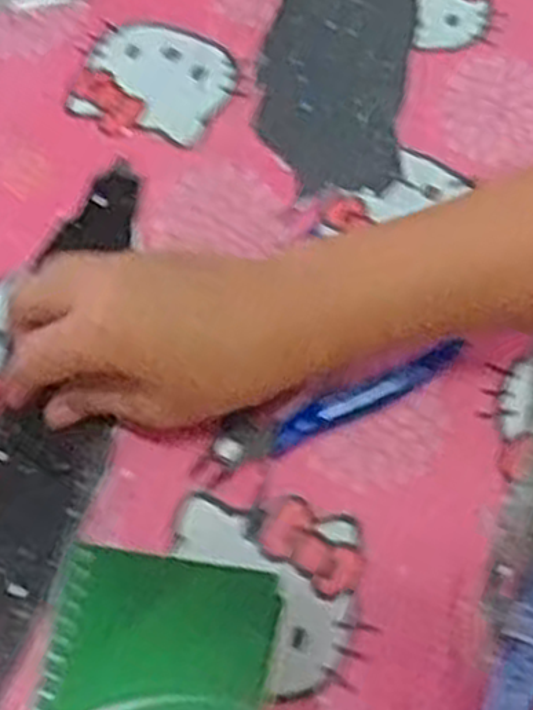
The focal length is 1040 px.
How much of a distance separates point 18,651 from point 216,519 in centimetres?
8.8

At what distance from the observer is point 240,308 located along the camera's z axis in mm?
390

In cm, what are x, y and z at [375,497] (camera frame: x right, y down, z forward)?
(4.4, 5.6, 43.4)

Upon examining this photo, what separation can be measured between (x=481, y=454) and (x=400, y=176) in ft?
0.46

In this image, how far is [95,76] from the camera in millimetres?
525

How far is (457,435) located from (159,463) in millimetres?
124

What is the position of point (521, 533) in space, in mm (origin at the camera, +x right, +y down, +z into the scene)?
(101, 69, 428)

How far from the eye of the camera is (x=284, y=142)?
504 millimetres

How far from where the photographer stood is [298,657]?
1.348ft

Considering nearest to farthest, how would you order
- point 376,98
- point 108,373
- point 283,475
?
point 108,373 → point 283,475 → point 376,98

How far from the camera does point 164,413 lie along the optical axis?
416 millimetres

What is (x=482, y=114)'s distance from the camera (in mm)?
509

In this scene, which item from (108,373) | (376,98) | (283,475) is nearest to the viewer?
(108,373)

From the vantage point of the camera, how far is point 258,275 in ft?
1.29

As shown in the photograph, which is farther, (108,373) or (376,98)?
(376,98)

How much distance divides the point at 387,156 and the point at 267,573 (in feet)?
0.67

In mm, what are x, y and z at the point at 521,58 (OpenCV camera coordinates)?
(132, -153, 521)

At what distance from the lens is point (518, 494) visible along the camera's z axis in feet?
1.42

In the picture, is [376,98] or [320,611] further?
[376,98]

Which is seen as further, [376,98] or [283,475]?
[376,98]

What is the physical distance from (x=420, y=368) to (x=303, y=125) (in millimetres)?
144

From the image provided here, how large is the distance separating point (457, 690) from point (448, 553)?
4.8 cm

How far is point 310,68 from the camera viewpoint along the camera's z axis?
1.721 ft
